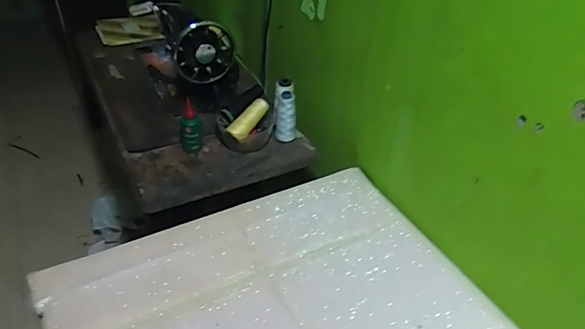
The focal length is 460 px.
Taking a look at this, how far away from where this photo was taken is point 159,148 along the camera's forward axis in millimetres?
975

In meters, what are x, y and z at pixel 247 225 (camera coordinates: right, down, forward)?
(-0.078, 0.107, 0.798)

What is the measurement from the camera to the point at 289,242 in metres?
0.786

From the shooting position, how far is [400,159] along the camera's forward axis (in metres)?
0.831

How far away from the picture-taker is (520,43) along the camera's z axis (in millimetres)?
551

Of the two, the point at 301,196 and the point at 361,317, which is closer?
the point at 361,317

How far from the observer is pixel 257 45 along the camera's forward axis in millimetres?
1277

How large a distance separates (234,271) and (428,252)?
32.7 cm

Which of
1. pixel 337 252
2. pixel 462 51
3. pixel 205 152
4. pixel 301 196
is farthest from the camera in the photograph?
pixel 205 152

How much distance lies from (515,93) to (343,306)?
1.255 ft

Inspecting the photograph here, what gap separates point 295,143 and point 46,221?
1306 millimetres

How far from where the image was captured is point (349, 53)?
0.890 m

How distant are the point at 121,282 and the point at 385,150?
0.507 meters

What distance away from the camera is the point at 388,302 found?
0.697 meters

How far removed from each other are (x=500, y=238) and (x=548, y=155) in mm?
173

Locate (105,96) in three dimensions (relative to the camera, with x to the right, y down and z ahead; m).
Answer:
(-0.447, -0.162, 1.092)

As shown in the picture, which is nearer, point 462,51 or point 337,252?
point 462,51

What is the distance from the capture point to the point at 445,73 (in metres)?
0.661

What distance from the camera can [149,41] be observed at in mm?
1324

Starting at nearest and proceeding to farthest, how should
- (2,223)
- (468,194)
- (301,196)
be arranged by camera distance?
1. (468,194)
2. (301,196)
3. (2,223)

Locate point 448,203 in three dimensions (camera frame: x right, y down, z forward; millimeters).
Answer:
(253, 64, 745)

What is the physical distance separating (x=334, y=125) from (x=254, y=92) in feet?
0.614

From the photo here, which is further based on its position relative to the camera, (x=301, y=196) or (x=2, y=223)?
(x=2, y=223)
